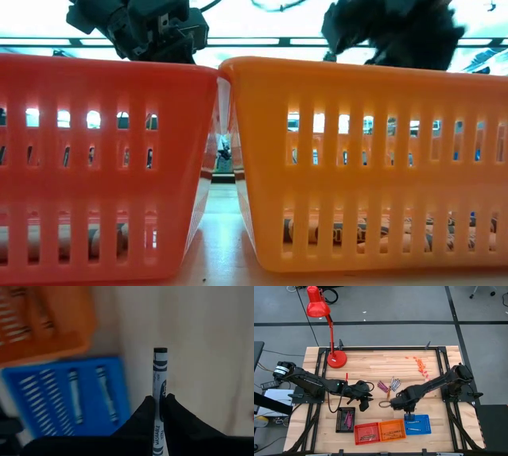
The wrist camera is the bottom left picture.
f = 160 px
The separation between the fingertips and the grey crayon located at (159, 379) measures 0.020m.
